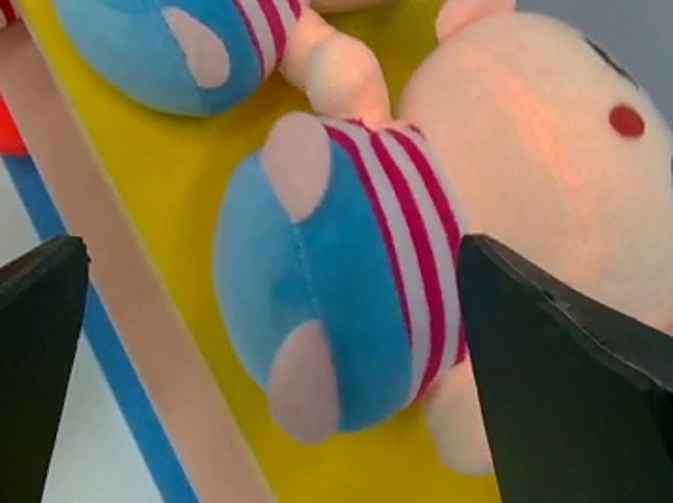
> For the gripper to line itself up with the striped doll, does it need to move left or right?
right
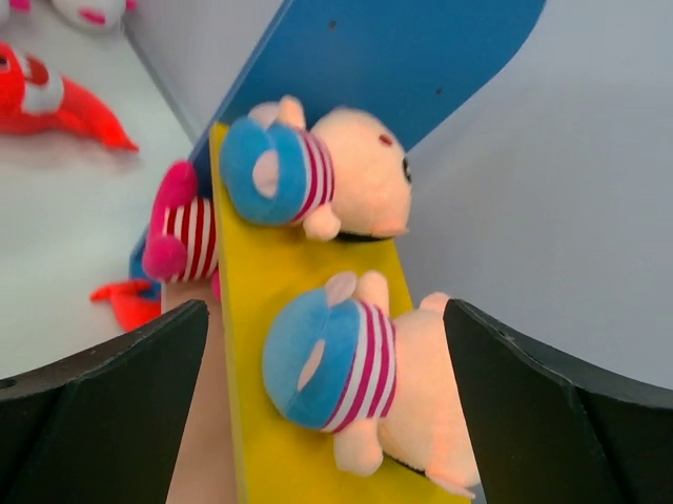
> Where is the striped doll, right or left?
left
